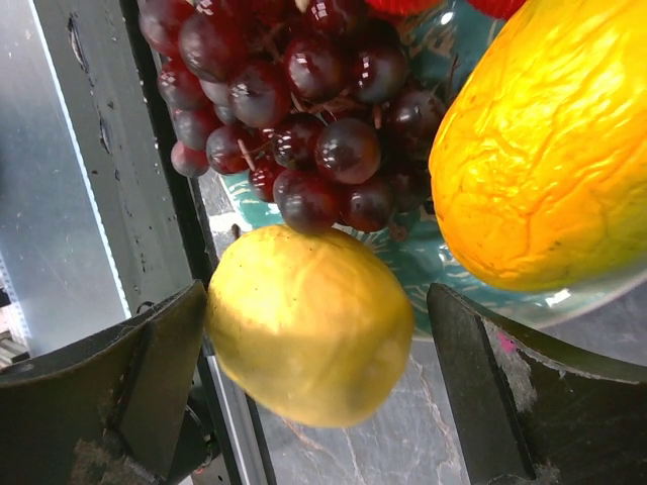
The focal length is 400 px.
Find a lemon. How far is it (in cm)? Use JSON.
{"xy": [313, 333], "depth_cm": 12.0}
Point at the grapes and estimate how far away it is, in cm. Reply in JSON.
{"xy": [293, 101], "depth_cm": 12.8}
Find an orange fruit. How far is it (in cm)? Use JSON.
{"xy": [546, 152], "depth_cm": 8.2}
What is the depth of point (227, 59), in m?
0.124
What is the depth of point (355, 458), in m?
0.259
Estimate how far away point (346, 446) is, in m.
0.260
